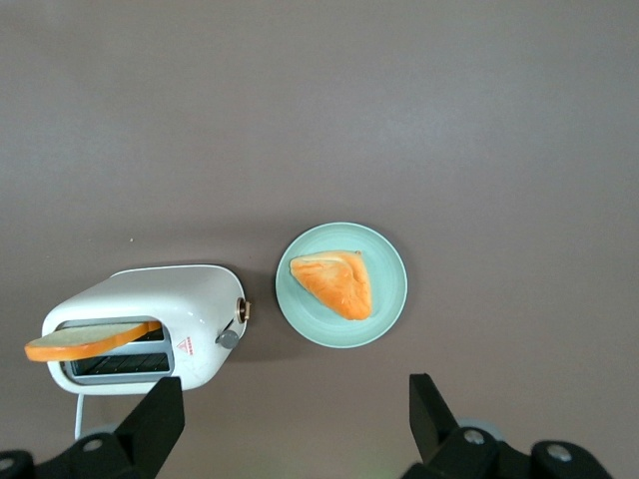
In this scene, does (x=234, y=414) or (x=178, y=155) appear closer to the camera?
(x=178, y=155)

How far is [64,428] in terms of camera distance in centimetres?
69.0

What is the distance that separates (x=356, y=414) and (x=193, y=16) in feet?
2.218

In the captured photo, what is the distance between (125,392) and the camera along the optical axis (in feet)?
1.608

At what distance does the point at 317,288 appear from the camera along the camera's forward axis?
0.568 meters

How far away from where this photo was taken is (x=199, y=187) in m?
0.597

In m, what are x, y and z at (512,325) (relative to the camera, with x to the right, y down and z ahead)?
(0.300, 0.136, 0.608)

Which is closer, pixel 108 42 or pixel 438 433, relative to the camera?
pixel 438 433

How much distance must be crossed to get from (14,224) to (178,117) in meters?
0.332

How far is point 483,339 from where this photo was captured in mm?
614

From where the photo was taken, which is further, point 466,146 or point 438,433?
point 466,146

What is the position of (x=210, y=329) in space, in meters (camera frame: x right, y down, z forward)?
(-0.140, 0.111, 0.475)

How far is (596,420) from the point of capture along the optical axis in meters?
0.628

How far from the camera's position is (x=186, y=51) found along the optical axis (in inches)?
22.15

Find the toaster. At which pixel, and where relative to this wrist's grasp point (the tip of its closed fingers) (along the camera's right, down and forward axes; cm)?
(190, 299), offset (-15.5, 2.0, 32.0)

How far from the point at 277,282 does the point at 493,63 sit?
1.474 feet

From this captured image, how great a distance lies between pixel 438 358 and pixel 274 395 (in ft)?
0.927

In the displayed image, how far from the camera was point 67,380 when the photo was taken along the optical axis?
489 millimetres
